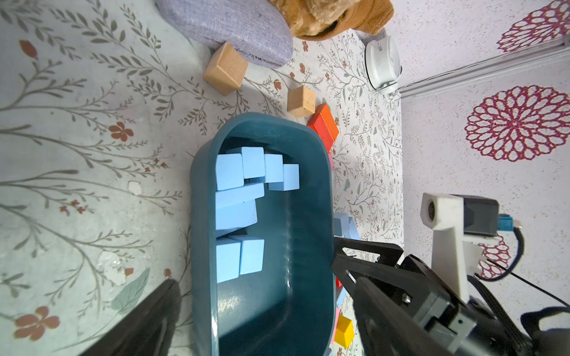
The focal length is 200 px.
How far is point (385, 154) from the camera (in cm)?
57.6
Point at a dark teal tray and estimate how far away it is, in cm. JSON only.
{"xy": [266, 313], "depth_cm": 23.8}
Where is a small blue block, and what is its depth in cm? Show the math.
Position in the image: (252, 153)
Edge pixels: (244, 147), (247, 178)
Size in pixels = sqrt((247 - 244)^2 + (178 - 147)^2) = 31 px
Real size: about 2.8 cm
Distance = focal length * real size / size in pixels = 200 * 2.8 / 31 = 18.1 cm
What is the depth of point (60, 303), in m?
0.13
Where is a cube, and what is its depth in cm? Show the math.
Position in the image: (224, 73)
Edge pixels: (211, 85), (241, 56)
Size in pixels = sqrt((241 - 211)^2 + (85 - 56)^2) = 42 px
Real size: about 4.0 cm
Distance = focal length * real size / size in pixels = 200 * 4.0 / 42 = 19.0 cm
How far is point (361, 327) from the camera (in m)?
0.10
